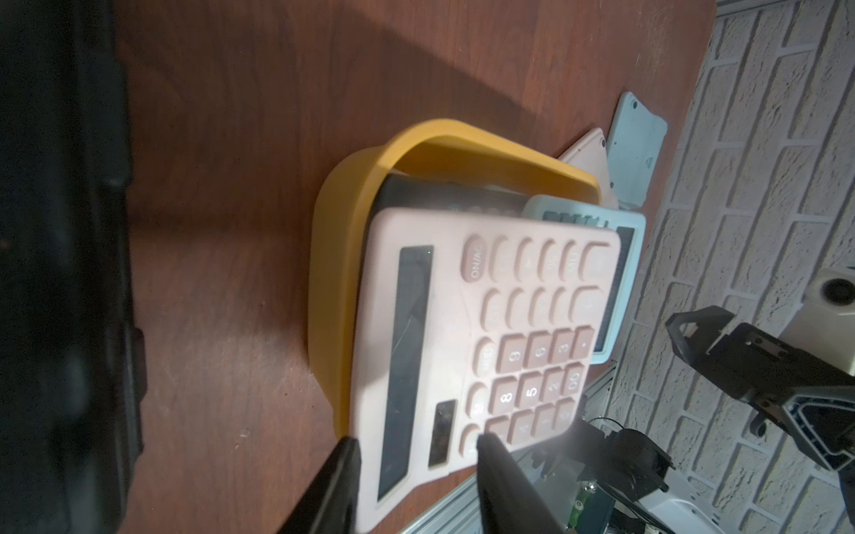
**Could you tell me how far to the left or right the pink calculator located at (462, 333) is from the fingers? Give it in centimeters.**
Right by 1.7 cm

**vertical offset, wrist-cam image, gripper line to the pink calculator located at (462, 333)
Give it in centimeters.**
Up by 1.4 cm

**How much farther forward along the approach axis is the pink calculator located at (462, 333) than the fingertips? Give it in centimeters.**
3.6 cm

